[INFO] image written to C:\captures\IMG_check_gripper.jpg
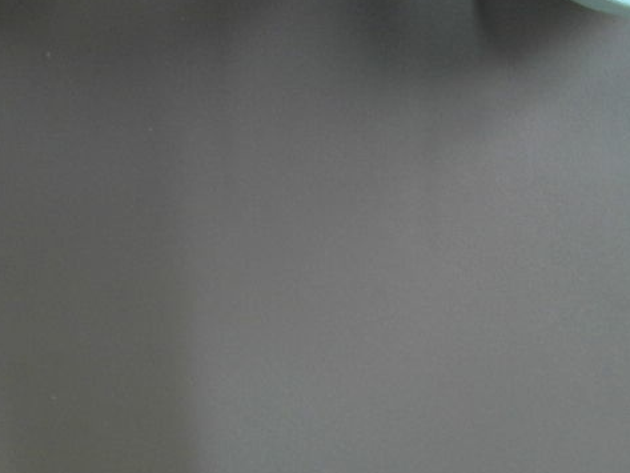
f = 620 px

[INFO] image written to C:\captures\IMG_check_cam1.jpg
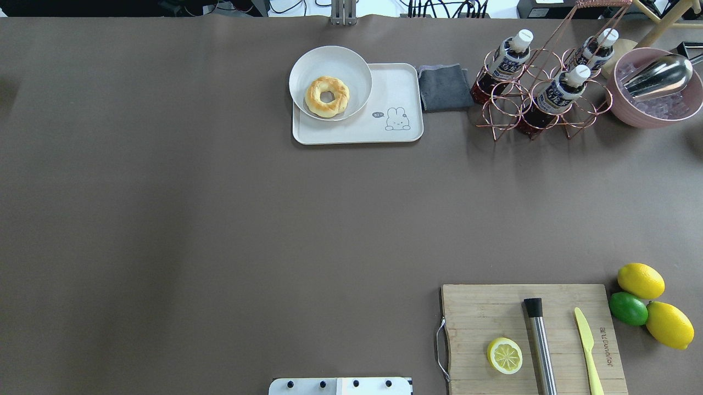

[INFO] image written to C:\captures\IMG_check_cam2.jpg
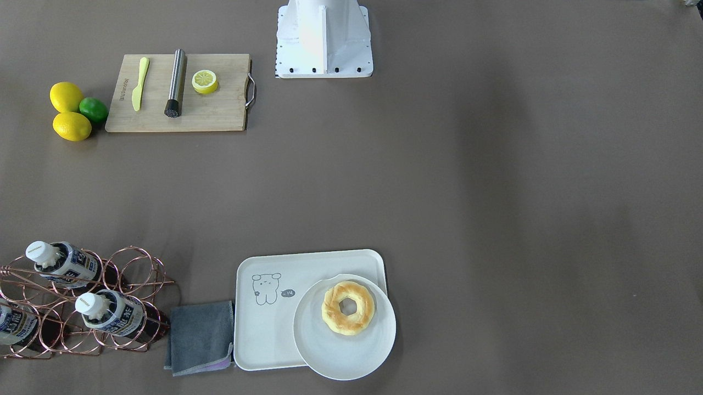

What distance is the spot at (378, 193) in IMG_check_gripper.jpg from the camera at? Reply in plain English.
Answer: The scene depth at the spot at (378, 193) in IMG_check_gripper.jpg is 306 millimetres.
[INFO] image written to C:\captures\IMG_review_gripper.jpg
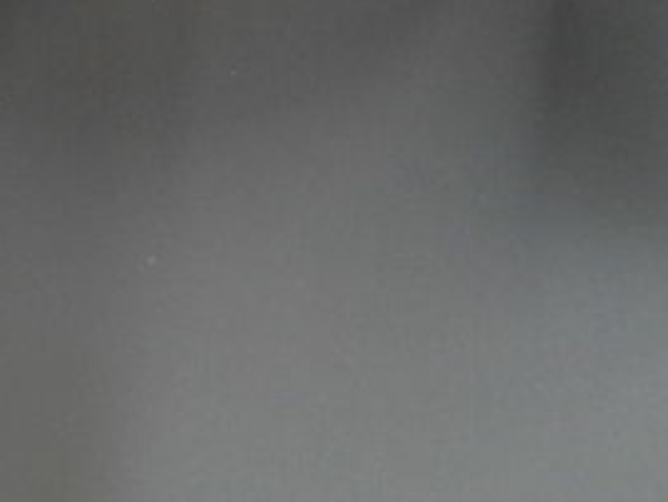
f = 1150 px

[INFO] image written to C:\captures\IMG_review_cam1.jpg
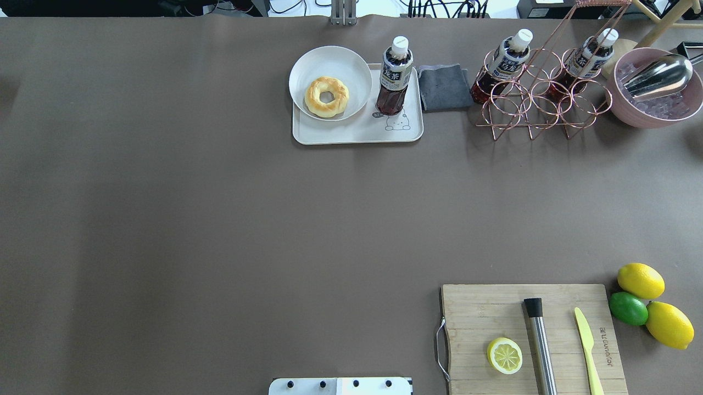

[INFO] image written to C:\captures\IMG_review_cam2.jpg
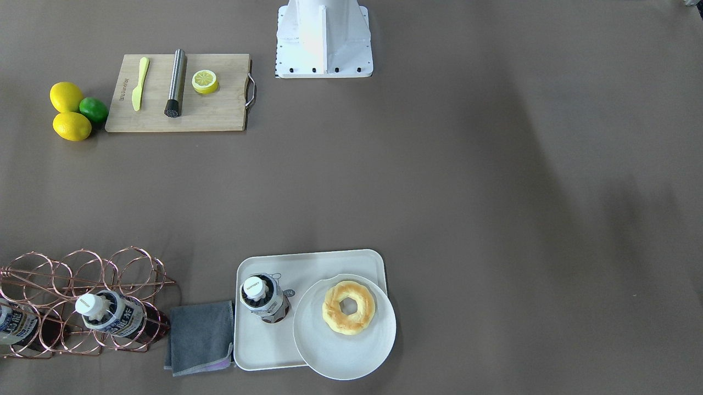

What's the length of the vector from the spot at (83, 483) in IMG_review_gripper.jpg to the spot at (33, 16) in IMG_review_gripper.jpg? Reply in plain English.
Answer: The direct distance between the spot at (83, 483) in IMG_review_gripper.jpg and the spot at (33, 16) in IMG_review_gripper.jpg works out to 128 millimetres.
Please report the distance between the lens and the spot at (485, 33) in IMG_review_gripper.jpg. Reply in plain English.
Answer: Looking through the camera, the spot at (485, 33) in IMG_review_gripper.jpg is about 315 millimetres away.
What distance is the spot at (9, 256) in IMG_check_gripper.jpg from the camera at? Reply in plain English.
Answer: Measured from the camera, the spot at (9, 256) in IMG_check_gripper.jpg is 298 millimetres away.
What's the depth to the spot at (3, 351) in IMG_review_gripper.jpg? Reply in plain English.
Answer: The spot at (3, 351) in IMG_review_gripper.jpg sits 310 millimetres from the camera.
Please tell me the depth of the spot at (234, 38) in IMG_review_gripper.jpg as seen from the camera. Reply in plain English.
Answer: Along the camera's viewing axis, the spot at (234, 38) in IMG_review_gripper.jpg is 311 millimetres out.
